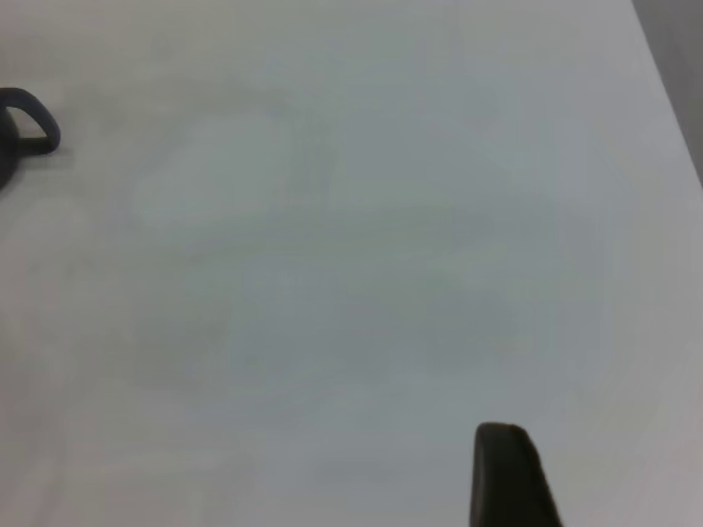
> If I'm looking through this camera, how far away is point (394, 438)?
0.478 m.
> What's the range from the camera to point (520, 226)?
0.560 m.
> Can you tell me whether point (132, 330) or point (539, 29) is closer to the camera?
Point (132, 330).
